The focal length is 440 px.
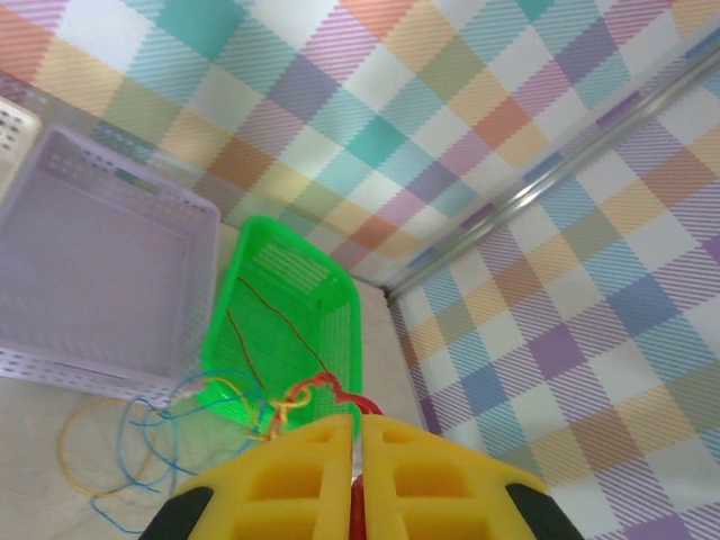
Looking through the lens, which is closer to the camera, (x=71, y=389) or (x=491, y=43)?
(x=71, y=389)

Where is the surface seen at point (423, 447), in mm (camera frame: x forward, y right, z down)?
(75, 12, 30)

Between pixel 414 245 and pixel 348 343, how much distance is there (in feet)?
1.309

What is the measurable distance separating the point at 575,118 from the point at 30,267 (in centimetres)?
95.1

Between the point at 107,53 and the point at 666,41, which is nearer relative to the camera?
the point at 107,53

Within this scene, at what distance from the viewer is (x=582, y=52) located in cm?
75.7

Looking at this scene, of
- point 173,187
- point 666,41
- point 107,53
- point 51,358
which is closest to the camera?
point 51,358

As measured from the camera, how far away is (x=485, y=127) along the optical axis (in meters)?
0.839

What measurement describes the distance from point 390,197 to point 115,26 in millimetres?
556

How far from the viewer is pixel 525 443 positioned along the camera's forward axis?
0.860m

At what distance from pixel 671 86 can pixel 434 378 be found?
76.6 cm

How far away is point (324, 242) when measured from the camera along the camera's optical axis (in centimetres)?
99.4

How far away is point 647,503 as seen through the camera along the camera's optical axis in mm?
704

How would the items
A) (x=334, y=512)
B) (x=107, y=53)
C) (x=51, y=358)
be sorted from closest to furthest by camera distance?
(x=334, y=512), (x=51, y=358), (x=107, y=53)

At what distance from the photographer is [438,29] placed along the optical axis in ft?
2.188

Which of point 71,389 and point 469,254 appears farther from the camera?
point 469,254

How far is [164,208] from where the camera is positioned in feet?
2.317

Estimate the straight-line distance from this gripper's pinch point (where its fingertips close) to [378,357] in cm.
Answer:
88.2

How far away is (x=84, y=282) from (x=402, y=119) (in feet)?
1.844

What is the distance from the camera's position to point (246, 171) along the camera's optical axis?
0.792 m

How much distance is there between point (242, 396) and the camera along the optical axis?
0.528 meters

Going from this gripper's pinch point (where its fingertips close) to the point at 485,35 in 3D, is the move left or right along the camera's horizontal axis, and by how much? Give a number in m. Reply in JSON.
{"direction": "right", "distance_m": 0.207}

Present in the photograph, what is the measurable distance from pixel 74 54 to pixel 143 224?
246mm

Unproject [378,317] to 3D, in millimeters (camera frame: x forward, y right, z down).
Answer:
(1056, 59, 110)

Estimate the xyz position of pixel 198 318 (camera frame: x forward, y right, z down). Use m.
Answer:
(0.601, -0.211, 0.065)

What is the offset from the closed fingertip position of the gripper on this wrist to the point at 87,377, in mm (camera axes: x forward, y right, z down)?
(370, -282, 77)

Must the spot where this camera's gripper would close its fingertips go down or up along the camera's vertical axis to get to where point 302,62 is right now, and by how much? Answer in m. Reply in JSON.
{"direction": "up", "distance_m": 0.349}
